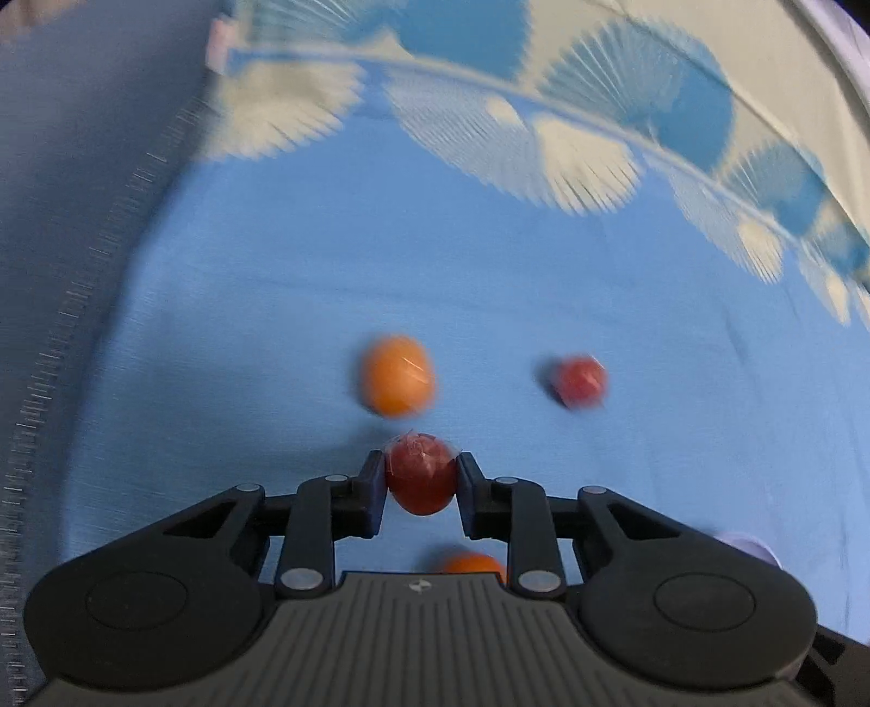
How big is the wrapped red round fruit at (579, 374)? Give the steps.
Physical size ≈ 3.2 cm
Opposite edges: (579, 355), (579, 408)
Size in pixels = 408 - 355 = 53 px
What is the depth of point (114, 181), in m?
0.172
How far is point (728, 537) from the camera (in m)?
0.188
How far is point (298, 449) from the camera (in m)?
0.194
